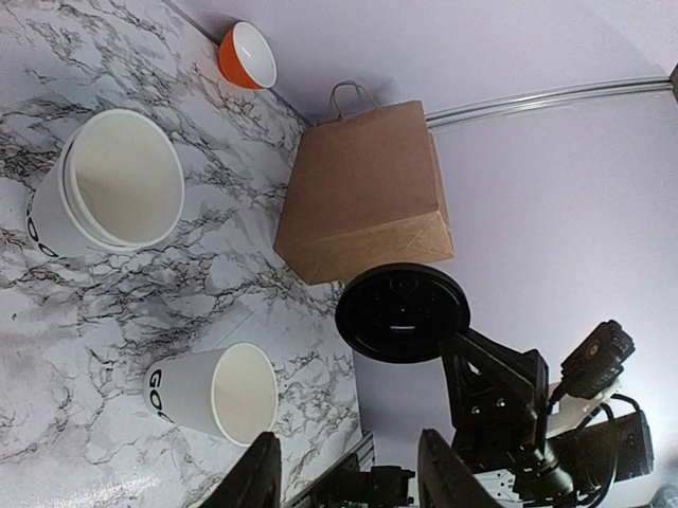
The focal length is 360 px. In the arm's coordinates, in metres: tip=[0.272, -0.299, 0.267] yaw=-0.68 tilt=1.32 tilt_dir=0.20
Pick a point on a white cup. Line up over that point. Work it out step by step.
White cup: at (206, 406)
Spot straight below the gripper: (30, 390)
Error right in the image: about 0.101 m
Error up in the image: about 0.009 m, ignoring height (the point only appears below the landing spot because of the viewpoint)
Image right, in the arm's axes = (cos(yaw), sin(yaw)) = (cos(-0.68), sin(-0.68)) = (0.778, -0.629)
Image up, in the arm's axes = (-sin(yaw), cos(yaw)) = (0.629, 0.778)
Move = error right * image right + error up * image up = 0.101 * (0.778, -0.629) + 0.009 * (0.629, 0.778) = (0.084, -0.057) m
Target = tip + move = (0.272, -0.299) + (0.084, -0.057) = (0.356, -0.356) m
Distance to move = sqrt(0.084^2 + (-0.057)^2) = 0.102 m
Already lined up (within 0.02 m)? 0.102 >= 0.02, so no
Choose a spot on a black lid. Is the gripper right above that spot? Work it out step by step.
Black lid: at (400, 307)
Spot straight below the gripper: (30, 390)
Error right in the image: about 0.128 m
Error up in the image: about 0.078 m
Image right, in the arm's axes = (cos(yaw), sin(yaw)) = (cos(-0.68), sin(-0.68)) = (0.778, -0.629)
Image up, in the arm's axes = (-sin(yaw), cos(yaw)) = (0.629, 0.778)
Move = error right * image right + error up * image up = 0.128 * (0.778, -0.629) + 0.078 * (0.629, 0.778) = (0.149, -0.020) m
Target = tip + move = (0.272, -0.299) + (0.149, -0.020) = (0.421, -0.319) m
Distance to move = sqrt(0.149^2 + (-0.020)^2) = 0.150 m
Lined up (within 0.02 m)? 0.150 >= 0.02, so no
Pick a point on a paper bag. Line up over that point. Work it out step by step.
Paper bag: at (366, 206)
Spot straight below the gripper: (30, 390)
Error right in the image: about 0.321 m
Error up in the image: about 0.292 m
Image right, in the arm's axes = (cos(yaw), sin(yaw)) = (cos(-0.68), sin(-0.68)) = (0.778, -0.629)
Image up, in the arm's axes = (-sin(yaw), cos(yaw)) = (0.629, 0.778)
Move = error right * image right + error up * image up = 0.321 * (0.778, -0.629) + 0.292 * (0.629, 0.778) = (0.433, 0.025) m
Target = tip + move = (0.272, -0.299) + (0.433, 0.025) = (0.705, -0.274) m
Distance to move = sqrt(0.433^2 + 0.025^2) = 0.434 m
Already lined up (within 0.02 m)? 0.434 >= 0.02, so no
